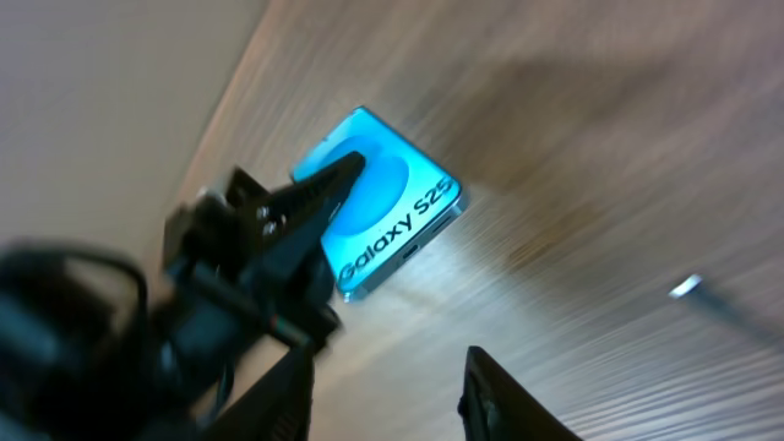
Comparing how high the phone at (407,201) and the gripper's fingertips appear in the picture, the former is higher.
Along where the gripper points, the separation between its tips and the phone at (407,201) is 92mm.
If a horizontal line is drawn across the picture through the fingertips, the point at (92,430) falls below it.
